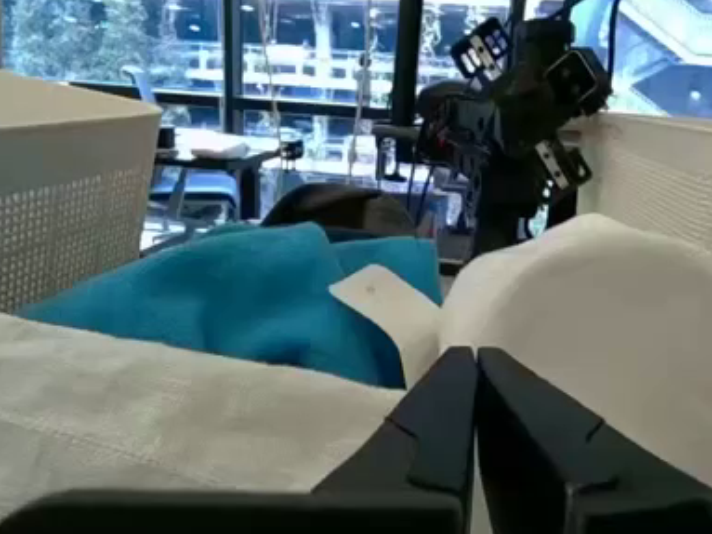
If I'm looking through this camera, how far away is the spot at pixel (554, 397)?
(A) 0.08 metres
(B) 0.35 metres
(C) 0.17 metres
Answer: (A)
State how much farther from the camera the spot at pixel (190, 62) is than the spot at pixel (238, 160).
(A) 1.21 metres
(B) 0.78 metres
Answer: (B)
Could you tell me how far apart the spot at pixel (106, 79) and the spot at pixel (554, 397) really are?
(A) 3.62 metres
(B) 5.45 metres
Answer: (A)
